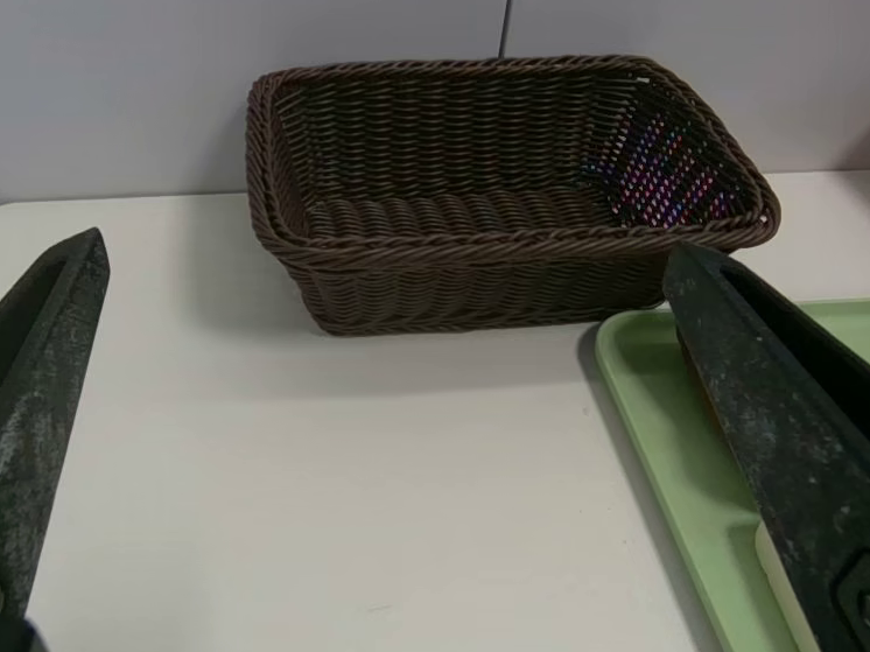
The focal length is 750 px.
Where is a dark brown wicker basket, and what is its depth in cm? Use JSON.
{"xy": [481, 191], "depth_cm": 58.2}
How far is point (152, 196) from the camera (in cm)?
60.1
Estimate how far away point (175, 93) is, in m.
0.54
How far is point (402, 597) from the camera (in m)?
0.35
